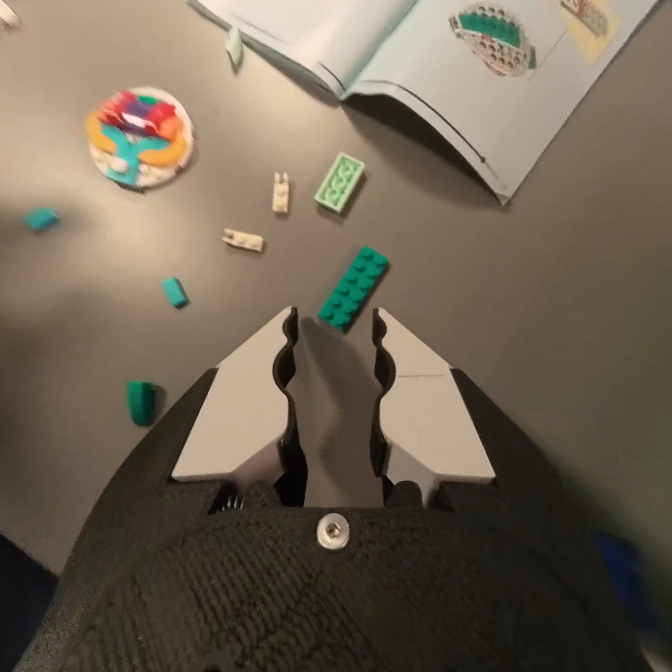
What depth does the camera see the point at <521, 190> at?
0.160 metres
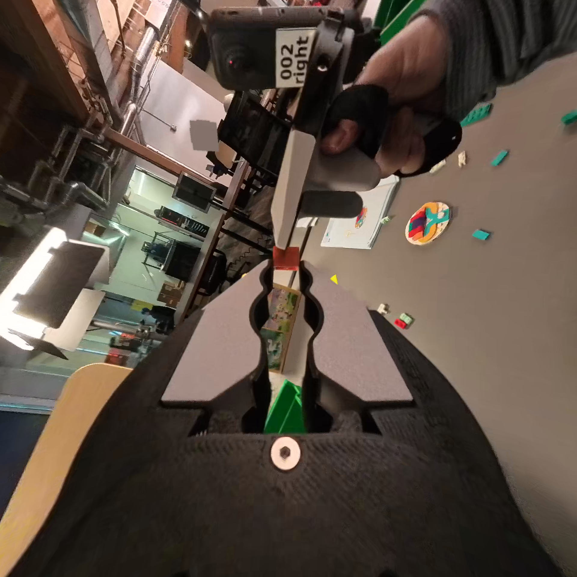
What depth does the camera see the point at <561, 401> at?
0.188 metres
